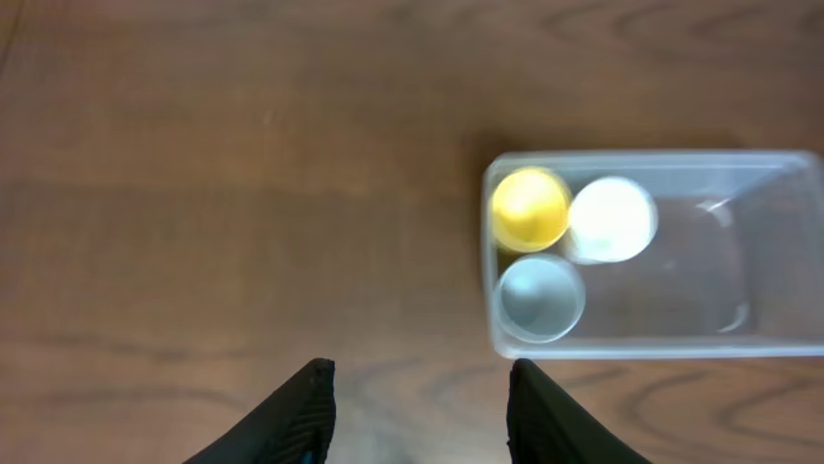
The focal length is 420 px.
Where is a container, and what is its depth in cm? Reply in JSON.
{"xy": [716, 294], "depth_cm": 46.2}
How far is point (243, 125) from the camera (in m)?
0.525
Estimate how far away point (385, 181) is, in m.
0.503
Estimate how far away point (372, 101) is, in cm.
52.8
